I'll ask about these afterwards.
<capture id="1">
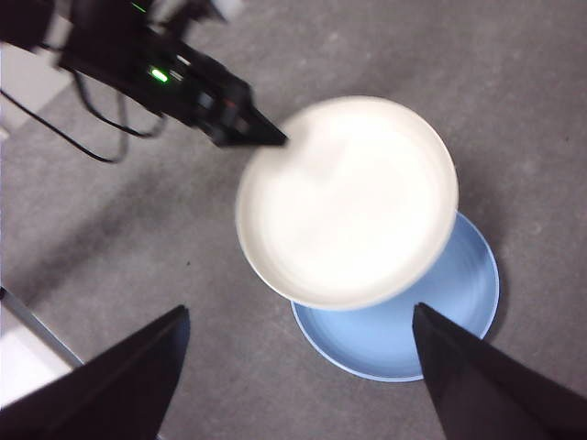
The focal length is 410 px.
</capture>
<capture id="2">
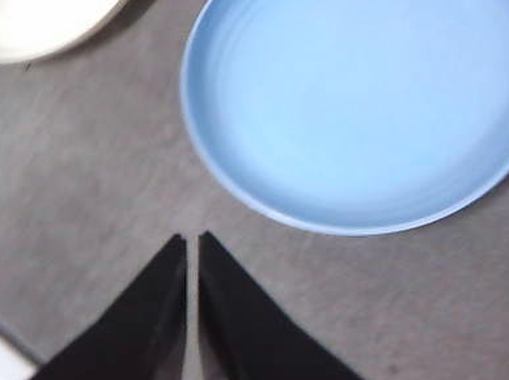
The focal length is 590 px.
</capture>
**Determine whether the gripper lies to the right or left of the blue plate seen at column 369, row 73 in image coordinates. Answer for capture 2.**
left

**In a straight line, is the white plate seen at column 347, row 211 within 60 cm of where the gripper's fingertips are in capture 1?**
yes

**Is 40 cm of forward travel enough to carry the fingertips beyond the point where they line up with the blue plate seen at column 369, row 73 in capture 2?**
yes

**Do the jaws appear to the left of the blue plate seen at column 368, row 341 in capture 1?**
yes

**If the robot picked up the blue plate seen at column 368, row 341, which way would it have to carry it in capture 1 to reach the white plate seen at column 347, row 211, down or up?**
up

